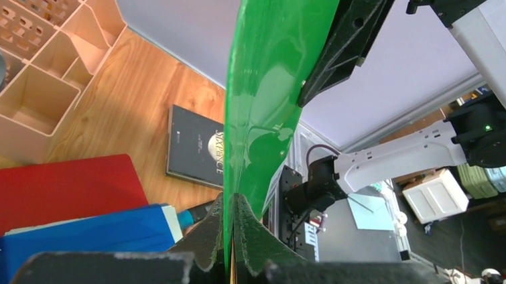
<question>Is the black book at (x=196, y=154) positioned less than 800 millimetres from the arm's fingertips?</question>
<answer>yes</answer>
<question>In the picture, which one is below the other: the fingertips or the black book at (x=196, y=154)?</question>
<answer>the fingertips</answer>
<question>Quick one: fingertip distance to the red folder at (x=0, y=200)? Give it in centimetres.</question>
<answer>31.6 centimetres</answer>
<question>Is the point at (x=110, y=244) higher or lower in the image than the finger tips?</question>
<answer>lower</answer>
